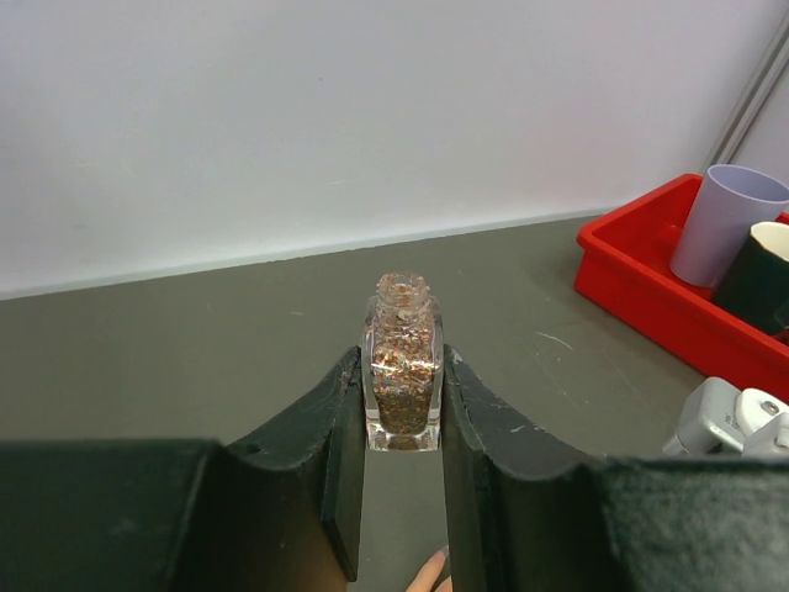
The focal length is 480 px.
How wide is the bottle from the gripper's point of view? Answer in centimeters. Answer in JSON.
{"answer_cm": 2.0}

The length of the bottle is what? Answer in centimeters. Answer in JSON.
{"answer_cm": 4.7}

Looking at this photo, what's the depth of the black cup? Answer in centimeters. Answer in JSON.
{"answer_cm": 47.5}

